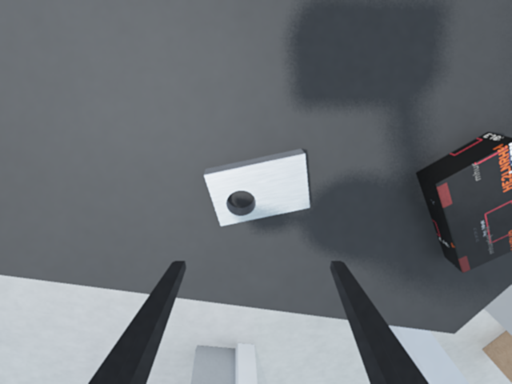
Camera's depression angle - 61 degrees
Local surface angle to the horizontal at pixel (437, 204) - 90 degrees
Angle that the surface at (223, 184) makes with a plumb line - 90 degrees
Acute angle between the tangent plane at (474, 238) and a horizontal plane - 0 degrees
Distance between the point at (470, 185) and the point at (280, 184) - 15 cm
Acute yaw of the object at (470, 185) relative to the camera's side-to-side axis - 56 degrees
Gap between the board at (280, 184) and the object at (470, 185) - 10 cm
